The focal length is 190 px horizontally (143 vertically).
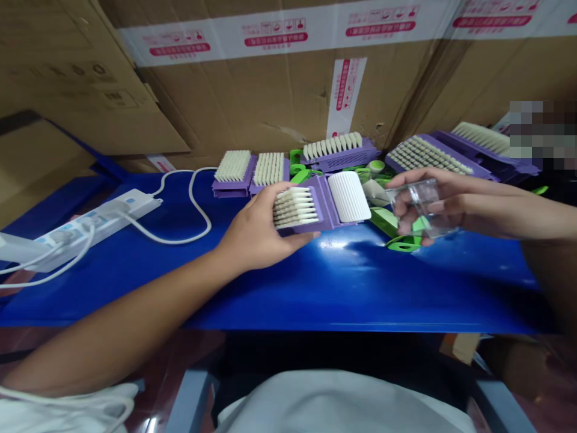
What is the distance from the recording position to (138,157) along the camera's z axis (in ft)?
1.423

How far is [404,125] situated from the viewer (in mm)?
359

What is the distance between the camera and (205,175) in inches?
17.39

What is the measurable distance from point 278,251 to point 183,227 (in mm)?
254

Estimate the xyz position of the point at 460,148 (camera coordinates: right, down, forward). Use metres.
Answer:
(0.272, -0.142, 0.303)

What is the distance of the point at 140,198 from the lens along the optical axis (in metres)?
0.364

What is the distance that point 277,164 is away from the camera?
358 mm

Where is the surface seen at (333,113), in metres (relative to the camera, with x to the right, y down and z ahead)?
(0.082, -0.245, 0.342)

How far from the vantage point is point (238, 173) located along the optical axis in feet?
1.148

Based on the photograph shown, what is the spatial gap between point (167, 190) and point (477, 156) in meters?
0.567

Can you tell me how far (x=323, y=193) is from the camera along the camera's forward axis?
0.184 metres

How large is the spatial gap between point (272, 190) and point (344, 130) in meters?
0.276

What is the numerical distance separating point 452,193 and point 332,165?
9.15 inches

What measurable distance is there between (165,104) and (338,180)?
36.5cm

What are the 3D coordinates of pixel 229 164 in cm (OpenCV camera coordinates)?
(-11.2, -13.0, 36.1)

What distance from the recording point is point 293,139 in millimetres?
391

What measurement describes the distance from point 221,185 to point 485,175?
0.394 metres

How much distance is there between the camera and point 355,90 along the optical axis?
1.008 ft
